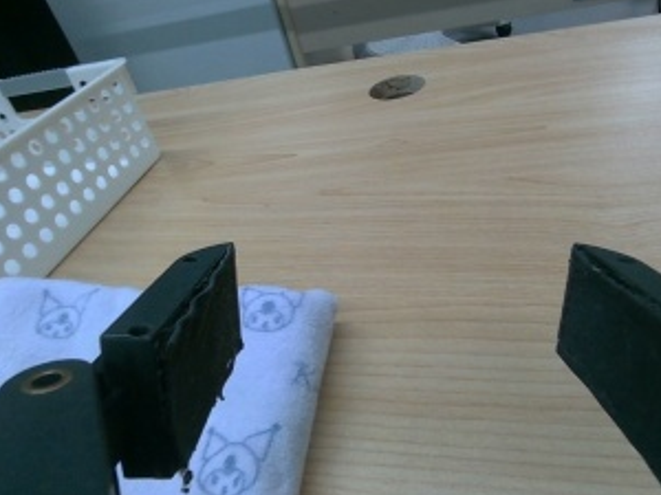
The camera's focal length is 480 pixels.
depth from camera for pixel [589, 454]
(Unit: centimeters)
Somewhere near 14.8 centimeters.
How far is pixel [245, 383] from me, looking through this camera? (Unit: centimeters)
Somewhere near 17.4 centimeters.
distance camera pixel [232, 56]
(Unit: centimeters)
Maybe 147.8 centimeters.
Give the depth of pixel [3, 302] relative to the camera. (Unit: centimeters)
Depth: 22.4 centimeters.
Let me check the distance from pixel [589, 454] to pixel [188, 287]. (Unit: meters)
I get 0.138 meters.
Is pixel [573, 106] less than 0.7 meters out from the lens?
yes
